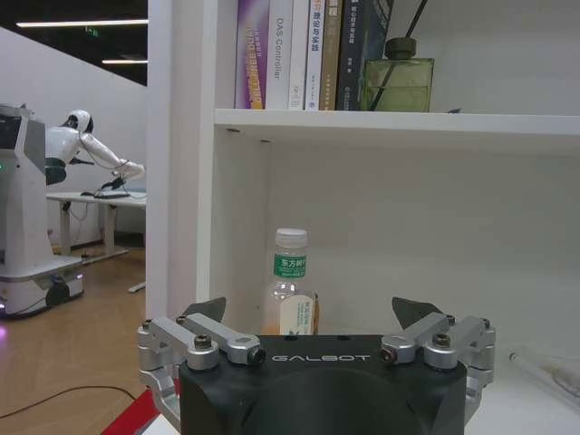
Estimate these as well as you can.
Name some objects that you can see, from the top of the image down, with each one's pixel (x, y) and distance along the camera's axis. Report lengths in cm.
- purple book: [253, 15]; 45.4 cm
- black book: [365, 23]; 43.7 cm
- white book: [278, 63]; 45.2 cm
- brown book: [333, 63]; 43.2 cm
- white book: [295, 75]; 44.5 cm
- green glass diffuser bottle: [401, 82]; 47.4 cm
- white book: [310, 99]; 44.3 cm
- white table: [64, 199]; 296.4 cm
- clear plastic bottle: [288, 307]; 43.1 cm
- white table: [511, 405]; 44.6 cm

